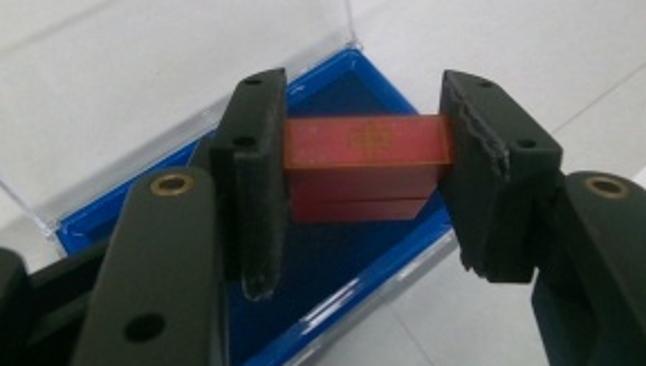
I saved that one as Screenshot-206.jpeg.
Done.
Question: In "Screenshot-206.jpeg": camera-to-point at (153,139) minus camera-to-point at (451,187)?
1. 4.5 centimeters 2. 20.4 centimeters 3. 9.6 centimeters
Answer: 3

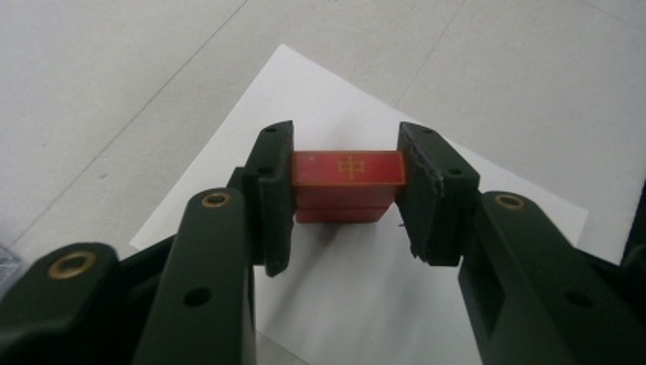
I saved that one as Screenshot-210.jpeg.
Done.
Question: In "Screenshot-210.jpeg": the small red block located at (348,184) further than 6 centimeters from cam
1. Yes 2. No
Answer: 1

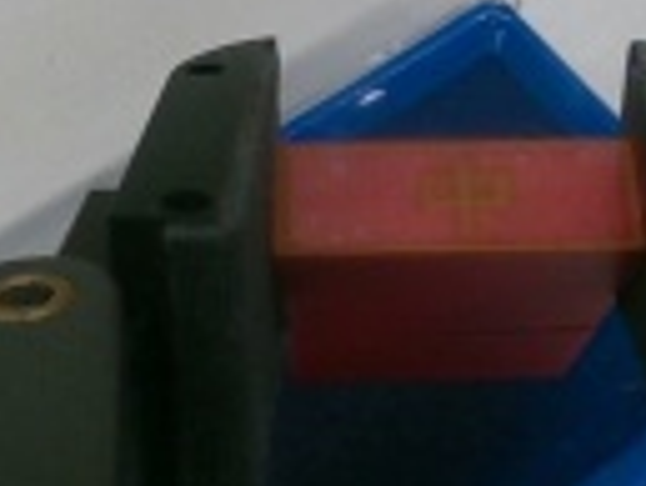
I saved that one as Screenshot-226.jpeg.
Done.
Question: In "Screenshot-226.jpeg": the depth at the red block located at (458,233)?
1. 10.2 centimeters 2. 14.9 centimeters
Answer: 1

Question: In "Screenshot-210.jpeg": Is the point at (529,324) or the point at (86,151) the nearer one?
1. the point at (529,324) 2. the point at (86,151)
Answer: 1

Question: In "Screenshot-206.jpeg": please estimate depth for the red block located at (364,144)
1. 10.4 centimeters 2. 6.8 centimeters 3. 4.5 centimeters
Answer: 1

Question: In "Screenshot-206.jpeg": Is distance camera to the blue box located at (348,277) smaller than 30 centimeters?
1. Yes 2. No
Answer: 1

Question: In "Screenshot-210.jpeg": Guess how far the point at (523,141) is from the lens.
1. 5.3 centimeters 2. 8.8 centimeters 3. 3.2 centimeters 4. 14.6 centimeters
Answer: 4

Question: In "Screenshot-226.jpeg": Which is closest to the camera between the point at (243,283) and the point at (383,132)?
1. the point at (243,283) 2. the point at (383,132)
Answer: 1

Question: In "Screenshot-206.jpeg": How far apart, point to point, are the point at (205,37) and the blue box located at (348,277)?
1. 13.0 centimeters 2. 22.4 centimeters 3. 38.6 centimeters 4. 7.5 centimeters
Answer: 1

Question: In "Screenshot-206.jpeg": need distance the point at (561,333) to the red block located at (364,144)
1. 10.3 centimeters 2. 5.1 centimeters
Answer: 2

